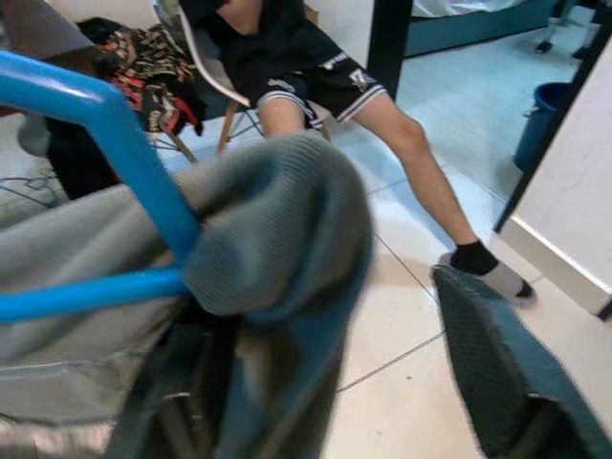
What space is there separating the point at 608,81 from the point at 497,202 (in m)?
0.465

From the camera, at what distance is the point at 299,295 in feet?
0.275

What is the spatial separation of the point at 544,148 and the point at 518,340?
1040mm

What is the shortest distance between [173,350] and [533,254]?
1.145m

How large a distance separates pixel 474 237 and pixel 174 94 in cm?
84.7

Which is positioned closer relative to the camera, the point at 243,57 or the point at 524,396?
the point at 524,396

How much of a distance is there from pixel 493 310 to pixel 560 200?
1041 millimetres

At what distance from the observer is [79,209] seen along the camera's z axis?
0.085 meters

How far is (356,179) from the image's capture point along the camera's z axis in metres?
0.079

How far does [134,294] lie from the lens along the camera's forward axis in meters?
0.078

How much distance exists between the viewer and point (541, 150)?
3.100 ft

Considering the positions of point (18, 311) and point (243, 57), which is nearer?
point (18, 311)

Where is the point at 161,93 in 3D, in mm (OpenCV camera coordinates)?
(-356, -321, 944)

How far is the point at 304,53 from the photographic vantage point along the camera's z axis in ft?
3.108

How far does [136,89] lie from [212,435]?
99.8cm

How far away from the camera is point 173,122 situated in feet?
3.042

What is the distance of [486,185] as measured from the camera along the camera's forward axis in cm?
127.0

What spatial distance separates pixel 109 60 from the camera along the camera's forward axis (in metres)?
0.904

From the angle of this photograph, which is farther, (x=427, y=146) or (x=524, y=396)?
(x=427, y=146)

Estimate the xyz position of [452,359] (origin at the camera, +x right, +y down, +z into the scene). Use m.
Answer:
(0.036, 0.033, 0.094)

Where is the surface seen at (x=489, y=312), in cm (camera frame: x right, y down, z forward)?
(3.9, 1.9, 8.1)
